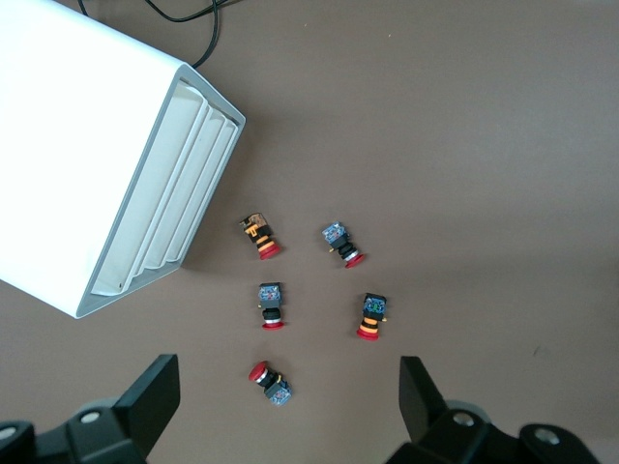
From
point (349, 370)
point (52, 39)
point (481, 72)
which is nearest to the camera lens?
point (52, 39)

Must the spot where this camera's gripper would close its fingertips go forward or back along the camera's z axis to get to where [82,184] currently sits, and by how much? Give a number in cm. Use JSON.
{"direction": "forward", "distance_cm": 20.1}

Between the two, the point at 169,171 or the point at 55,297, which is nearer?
the point at 55,297

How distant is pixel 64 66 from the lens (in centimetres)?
35.3

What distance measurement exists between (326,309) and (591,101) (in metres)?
0.559

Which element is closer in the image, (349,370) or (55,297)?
(55,297)

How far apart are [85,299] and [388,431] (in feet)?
1.850

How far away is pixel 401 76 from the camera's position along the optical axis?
613 mm

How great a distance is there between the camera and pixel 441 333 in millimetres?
660

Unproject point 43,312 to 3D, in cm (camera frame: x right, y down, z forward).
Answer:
(-49.5, 14.1, 68.2)

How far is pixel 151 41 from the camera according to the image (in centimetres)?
62.1

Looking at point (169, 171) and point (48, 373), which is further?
point (48, 373)

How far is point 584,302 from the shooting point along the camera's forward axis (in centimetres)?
64.7

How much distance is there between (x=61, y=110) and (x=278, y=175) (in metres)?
0.336

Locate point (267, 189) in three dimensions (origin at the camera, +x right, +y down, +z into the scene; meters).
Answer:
(-0.077, -0.079, 0.642)

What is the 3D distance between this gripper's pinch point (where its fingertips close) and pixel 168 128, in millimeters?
317

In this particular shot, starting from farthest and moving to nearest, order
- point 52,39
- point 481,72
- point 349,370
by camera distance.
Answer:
point 349,370 > point 481,72 > point 52,39

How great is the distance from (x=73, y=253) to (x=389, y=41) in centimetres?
54.9

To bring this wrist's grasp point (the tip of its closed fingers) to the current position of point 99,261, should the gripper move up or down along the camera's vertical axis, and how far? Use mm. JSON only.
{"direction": "up", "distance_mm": 37}

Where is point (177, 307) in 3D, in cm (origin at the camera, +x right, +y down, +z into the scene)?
(-24.3, 12.9, 67.3)

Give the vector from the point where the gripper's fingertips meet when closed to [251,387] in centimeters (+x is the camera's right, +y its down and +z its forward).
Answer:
(-10.1, 21.5, 52.1)

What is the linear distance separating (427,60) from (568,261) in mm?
417

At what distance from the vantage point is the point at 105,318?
26.75 inches

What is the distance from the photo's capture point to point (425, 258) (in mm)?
646

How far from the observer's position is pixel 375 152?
629 mm

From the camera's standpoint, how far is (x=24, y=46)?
35.2 cm

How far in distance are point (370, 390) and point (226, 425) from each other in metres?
0.277
